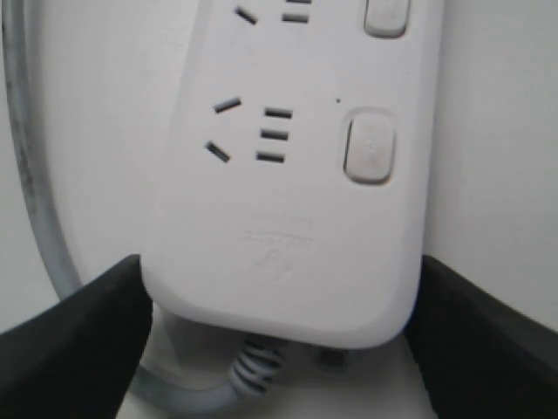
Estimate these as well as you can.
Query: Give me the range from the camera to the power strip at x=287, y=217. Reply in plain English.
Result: As far as I can tell, the power strip at x=287, y=217 is 10.2 cm from the camera.
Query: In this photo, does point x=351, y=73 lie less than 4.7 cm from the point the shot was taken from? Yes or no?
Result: No
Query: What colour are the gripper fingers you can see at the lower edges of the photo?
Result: Black
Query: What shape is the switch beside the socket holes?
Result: It is a rectangle with rounded corners.
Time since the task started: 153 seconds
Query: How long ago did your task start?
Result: 153 seconds ago
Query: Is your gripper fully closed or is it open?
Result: It is open, with the two fingers apart on either side of the power strip.
